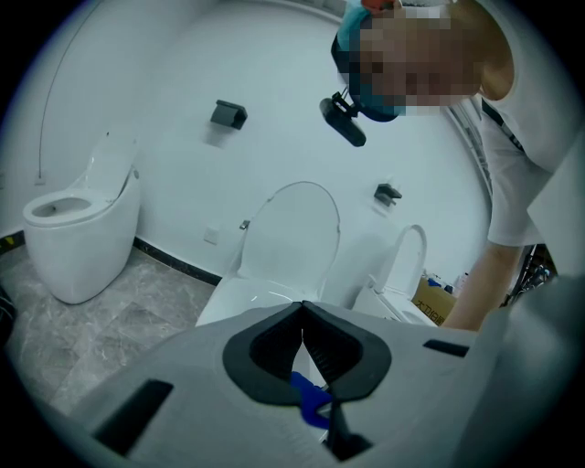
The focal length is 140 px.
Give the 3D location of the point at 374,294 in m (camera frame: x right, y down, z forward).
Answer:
(0.507, 0.398, 0.800)

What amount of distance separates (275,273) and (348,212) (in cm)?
62.9

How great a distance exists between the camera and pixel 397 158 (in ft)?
2.736

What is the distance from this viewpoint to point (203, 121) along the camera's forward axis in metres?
0.589

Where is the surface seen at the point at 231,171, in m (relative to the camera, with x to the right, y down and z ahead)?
(-0.369, -0.357, 0.699)

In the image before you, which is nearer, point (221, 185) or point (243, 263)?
point (243, 263)

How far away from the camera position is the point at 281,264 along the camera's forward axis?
19.85 inches

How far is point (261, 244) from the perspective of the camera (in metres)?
0.485

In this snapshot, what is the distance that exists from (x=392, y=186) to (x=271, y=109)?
0.915 m

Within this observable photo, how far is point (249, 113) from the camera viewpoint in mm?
629

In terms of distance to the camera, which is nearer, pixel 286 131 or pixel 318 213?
pixel 318 213

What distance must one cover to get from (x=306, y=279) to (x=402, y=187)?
40.39 inches

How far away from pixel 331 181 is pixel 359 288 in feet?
2.828

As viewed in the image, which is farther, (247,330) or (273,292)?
(273,292)

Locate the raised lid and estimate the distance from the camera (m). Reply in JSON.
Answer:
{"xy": [291, 232], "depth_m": 0.504}

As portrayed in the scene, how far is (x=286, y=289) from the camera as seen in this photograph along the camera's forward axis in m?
0.492

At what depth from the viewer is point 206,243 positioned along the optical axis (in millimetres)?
772

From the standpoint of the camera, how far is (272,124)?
0.668m
